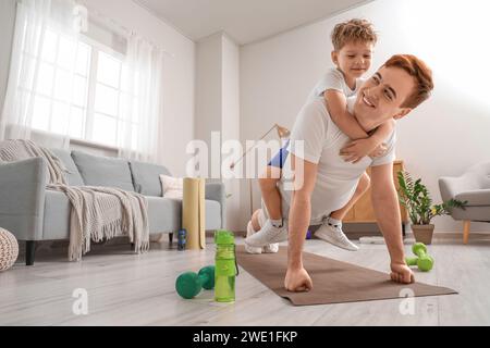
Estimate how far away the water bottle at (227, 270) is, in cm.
90.0
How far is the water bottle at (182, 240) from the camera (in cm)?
268.4
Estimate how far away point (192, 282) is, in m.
0.943
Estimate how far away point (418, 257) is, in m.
1.464
